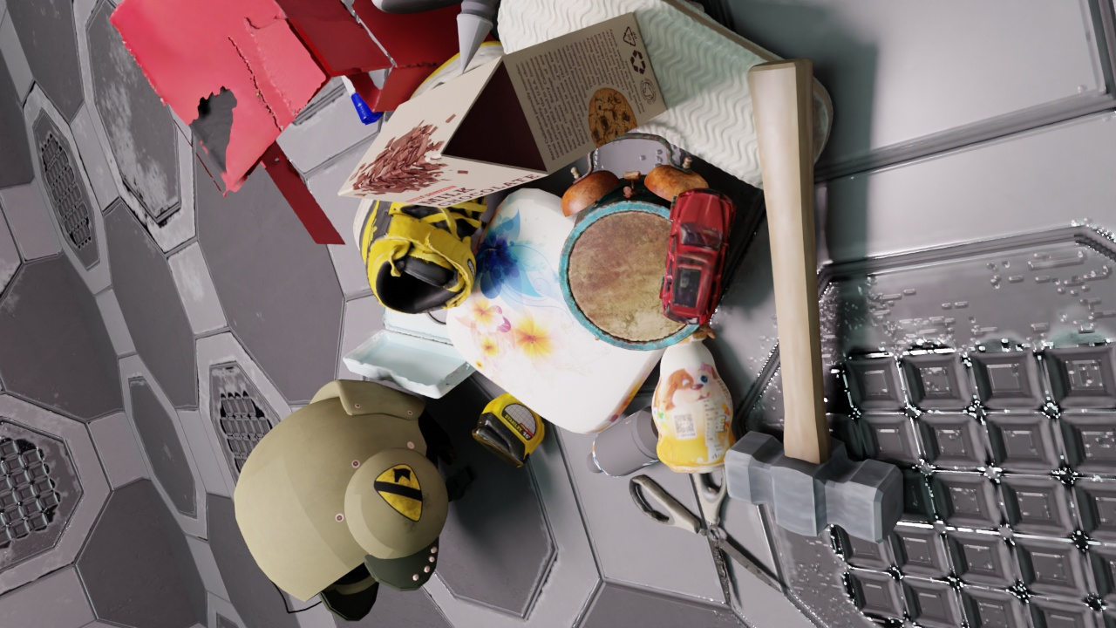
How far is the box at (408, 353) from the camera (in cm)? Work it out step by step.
Edge pixels: (368, 337), (474, 371)
Actual span across the line of sight ≈ 12.5 cm
Span in pixels = √((474 − 368)² + (371 − 337)²) = 111 px
Focal length ≈ 800 px
Distance from the camera = focal length × actual span ÷ span in pixels = 800 × 12.5 ÷ 111 = 90.1 cm
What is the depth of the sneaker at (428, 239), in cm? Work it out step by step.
Edge pixels: (447, 60), (423, 313)
Actual span across the line of sight ≈ 20.9 cm
Span in pixels = √((447 − 423)² + (313 − 60)²) = 254 px
Distance from the camera = focal length × actual span ÷ span in pixels = 800 × 20.9 ÷ 254 = 65.8 cm
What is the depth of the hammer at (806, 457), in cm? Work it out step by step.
Edge pixels: (809, 63), (806, 535)
Actual span across the line of sight ≈ 31.2 cm
Span in pixels = √((809 − 806)² + (535 − 63)²) = 472 px
Distance from the camera = focal length × actual span ÷ span in pixels = 800 × 31.2 ÷ 472 = 52.9 cm
